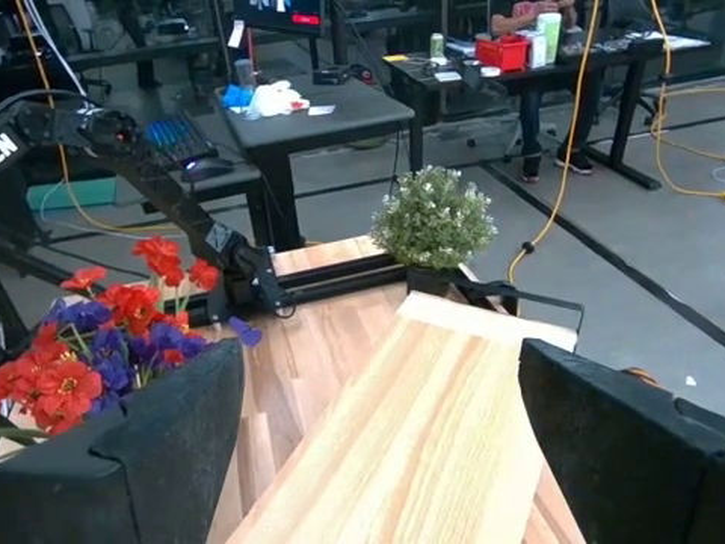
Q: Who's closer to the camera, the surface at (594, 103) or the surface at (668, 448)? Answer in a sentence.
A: Looking at the surface at (594, 103) and the surface at (668, 448), the camera sits closer to the surface at (668, 448).
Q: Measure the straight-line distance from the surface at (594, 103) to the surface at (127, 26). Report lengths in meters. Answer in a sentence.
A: As the crow flies, the surface at (594, 103) to the surface at (127, 26) is 3.01 metres.
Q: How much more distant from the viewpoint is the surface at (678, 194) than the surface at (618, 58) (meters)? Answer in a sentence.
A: Along the optical axis, the surface at (678, 194) is offset behind the surface at (618, 58) by 0.39 metres.
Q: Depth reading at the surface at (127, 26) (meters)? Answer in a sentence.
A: From the lens, the surface at (127, 26) is about 3.17 metres away.
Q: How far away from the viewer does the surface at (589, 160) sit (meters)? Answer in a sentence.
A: The scene depth at the surface at (589, 160) is 3.18 metres.
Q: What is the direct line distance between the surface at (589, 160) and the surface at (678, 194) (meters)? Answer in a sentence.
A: distance from the surface at (589, 160) to the surface at (678, 194) is roughly 0.55 metres
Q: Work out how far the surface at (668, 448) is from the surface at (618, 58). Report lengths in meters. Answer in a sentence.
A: As the crow flies, the surface at (668, 448) to the surface at (618, 58) is 2.91 metres.
